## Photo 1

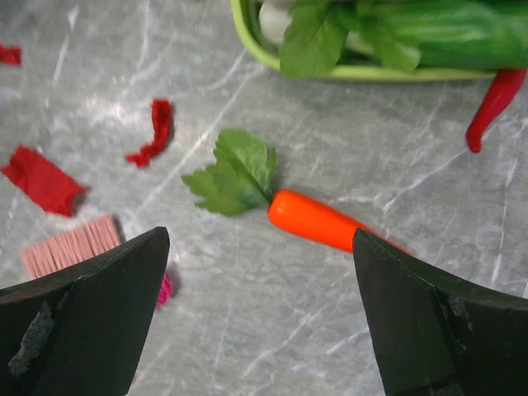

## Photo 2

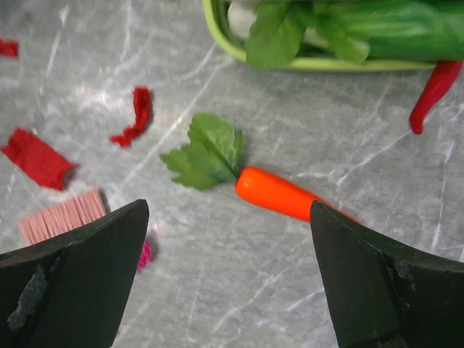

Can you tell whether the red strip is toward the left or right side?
left

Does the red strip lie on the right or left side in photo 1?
left

